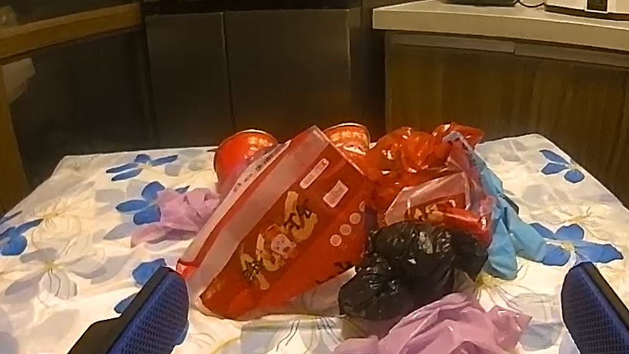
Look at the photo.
Q1. camera frame: the location of the black plastic bag at pixel [414, 262] relative to the red snack bag at pixel [286, 228], as left/right, up/down, forward/back distances? Measure in cm.
A1. right 8, down 2, back 2

Q2. Is the width of the red snack bag at pixel [286, 228] small enough for fingers that open to 6 cm?
A2. no

